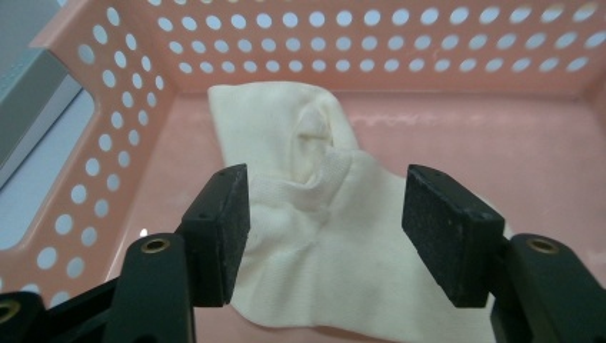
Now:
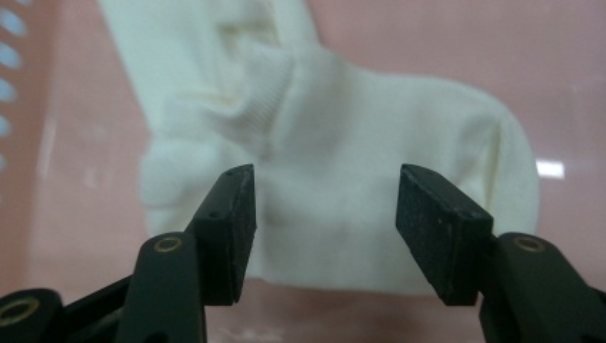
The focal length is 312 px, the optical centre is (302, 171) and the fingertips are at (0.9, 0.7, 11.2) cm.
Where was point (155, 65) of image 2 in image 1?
[243, 153]
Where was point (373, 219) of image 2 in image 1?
[403, 281]
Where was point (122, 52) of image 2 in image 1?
[220, 142]
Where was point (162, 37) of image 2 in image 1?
[252, 136]
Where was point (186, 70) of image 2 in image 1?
[267, 159]
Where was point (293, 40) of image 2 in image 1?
[345, 149]
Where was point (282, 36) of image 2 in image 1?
[337, 146]
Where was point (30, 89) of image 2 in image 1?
[138, 161]
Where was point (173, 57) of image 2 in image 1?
[258, 150]
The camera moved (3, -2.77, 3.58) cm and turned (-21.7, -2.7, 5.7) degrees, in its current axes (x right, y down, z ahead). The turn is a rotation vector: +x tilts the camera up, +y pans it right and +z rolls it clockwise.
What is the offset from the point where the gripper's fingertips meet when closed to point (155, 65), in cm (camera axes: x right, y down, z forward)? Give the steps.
Match in image 1: (243, 153)
Lens distortion: small
Corrected for the turn = (243, 153) rotated by (21.7, 2.7, -5.7) degrees = (245, 33)
Disparity in x = 245 − 155 = 90 px
Pixels from centre = 245 − 302 = -57 px
Depth = (focal length × move right − pixels from centre × move ahead) / disparity = (312 × 3 − (-57) × 3.58) / 90 = (936 − (-204.06)) / 90 = 1140.06 / 90 = 12.7 cm
Right of the camera = (x − centre x) × depth / focal length = (155 − 302) × 12.7 / 312 = -6.0 cm
Down from the camera = (y − centre y) × depth / focal length = (65 − 171) × 12.7 / 312 = -4.3 cm
Offset = (right, down, depth) − fingertips = (-6.0, -4.3, 12.7) − (0.9, 0.7, 11.2) = (-6.9, -5.0, 1.5) cm
Between the fingers? no
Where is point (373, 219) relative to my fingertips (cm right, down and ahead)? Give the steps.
Match in image 1: (403, 281)
Lens distortion: small
Corrected for the turn = (403, 281) rotated by (21.7, 2.7, -5.7) degrees = (418, 149)
Disparity in y = 149 − 219 = -70 px
Pixels from centre = 149 − 171 = -22 px
Depth = (focal length × move down − pixels from centre × move ahead) / disparity = (312 × (-2.77) − (-22) × 3.58) / (-70) = (-864.24 − (-78.76)) / (-70) = -785.48 / (-70) = 11.2 cm
Right of the camera = (x − centre x) × depth / focal length = (373 − 302) × 11.2 / 312 = 2.5 cm
Down from the camera = (y − centre y) × depth / focal length = (219 − 171) × 11.2 / 312 = 1.7 cm
Offset = (right, down, depth) − fingertips = (2.5, 1.7, 11.2) − (0.9, 0.7, 11.2) = (1.6, 1.0, 0.0) cm
Between the fingers? yes
